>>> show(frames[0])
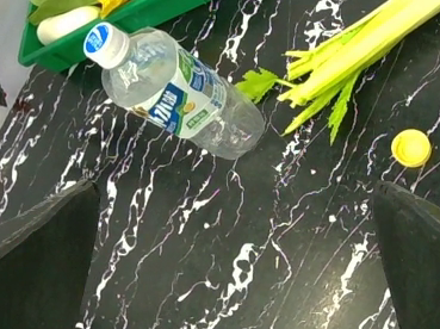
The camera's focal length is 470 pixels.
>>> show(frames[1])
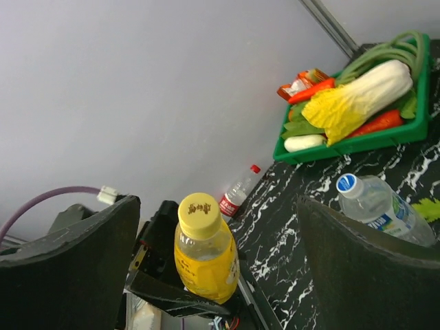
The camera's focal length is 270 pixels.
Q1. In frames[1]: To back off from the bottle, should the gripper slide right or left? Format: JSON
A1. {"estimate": "left"}

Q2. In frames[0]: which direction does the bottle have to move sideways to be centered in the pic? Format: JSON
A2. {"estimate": "right"}

